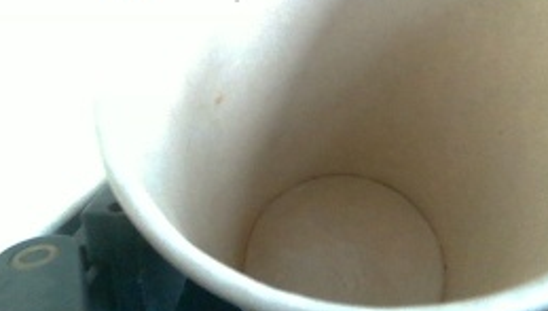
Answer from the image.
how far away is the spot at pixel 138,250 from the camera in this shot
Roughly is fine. 3 inches
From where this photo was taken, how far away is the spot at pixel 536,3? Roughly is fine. 3 inches
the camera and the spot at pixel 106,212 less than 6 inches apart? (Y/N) Y
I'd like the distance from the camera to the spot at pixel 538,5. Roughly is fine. 3 inches
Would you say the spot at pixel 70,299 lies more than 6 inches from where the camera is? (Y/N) N
